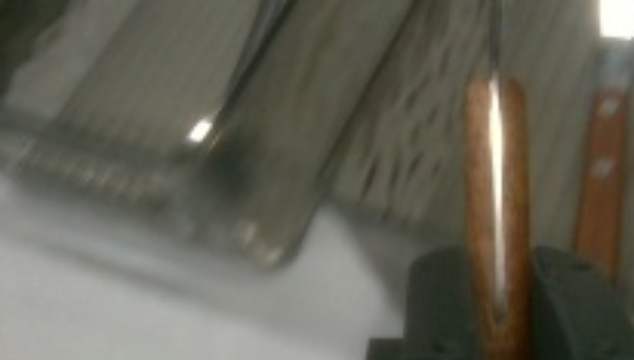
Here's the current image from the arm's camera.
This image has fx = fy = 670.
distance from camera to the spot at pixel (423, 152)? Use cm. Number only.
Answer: 26.6
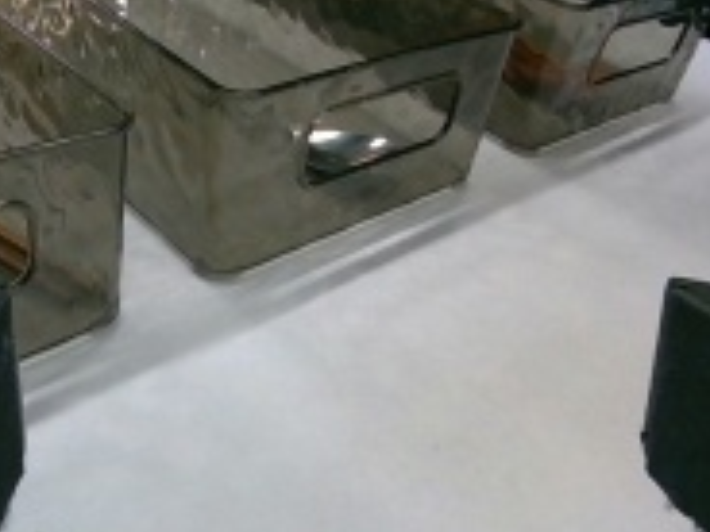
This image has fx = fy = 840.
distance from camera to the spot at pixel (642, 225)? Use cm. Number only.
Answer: 39.2
